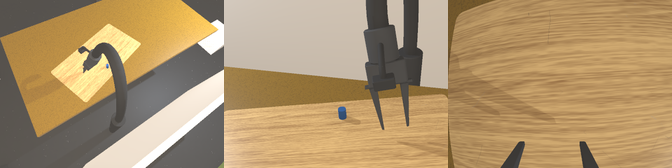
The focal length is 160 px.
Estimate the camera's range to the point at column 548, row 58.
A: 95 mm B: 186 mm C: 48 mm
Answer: B
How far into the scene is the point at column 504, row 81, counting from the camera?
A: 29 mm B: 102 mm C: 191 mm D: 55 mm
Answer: C
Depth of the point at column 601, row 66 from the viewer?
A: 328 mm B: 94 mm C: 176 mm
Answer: C
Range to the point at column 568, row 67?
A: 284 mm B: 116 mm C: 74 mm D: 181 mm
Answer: D
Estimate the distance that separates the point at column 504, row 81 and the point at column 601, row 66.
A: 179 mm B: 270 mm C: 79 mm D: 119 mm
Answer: D
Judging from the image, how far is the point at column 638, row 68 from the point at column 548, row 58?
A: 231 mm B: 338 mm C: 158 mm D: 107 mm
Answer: D
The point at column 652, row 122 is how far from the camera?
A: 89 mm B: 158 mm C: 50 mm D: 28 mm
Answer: B
